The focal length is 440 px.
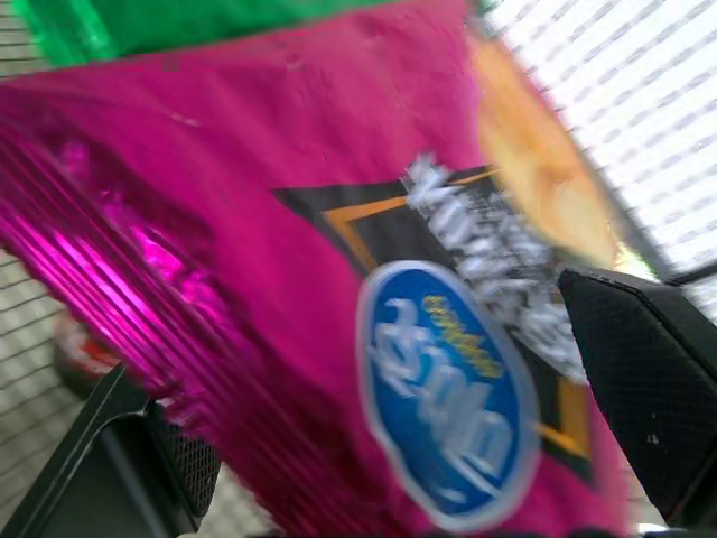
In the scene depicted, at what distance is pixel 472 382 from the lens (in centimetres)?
8.5

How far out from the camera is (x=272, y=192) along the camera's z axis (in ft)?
0.26

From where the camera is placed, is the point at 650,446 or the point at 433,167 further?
the point at 433,167

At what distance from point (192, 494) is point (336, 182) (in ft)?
0.21

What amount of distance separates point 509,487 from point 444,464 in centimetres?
1.3

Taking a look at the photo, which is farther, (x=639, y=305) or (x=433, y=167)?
(x=433, y=167)

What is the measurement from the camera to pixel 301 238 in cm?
8.1

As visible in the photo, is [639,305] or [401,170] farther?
[401,170]

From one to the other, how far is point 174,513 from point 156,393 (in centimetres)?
2.2

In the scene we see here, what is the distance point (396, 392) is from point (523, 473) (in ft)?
0.09

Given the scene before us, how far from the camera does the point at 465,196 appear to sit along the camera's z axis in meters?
0.11

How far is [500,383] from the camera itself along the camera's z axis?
0.09 metres

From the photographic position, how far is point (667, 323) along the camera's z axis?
0.07 meters

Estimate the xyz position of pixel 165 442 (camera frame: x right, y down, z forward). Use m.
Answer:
(-0.029, 0.027, 0.067)

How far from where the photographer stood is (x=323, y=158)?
93 millimetres

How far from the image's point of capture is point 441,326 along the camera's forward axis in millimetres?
88

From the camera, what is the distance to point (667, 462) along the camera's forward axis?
69 mm

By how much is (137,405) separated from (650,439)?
3.25 inches

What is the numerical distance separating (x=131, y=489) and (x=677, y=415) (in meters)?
0.08

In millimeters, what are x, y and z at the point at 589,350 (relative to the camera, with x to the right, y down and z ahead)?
(50, 17, 92)

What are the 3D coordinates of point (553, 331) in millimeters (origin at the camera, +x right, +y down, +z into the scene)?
(42, 13, 91)
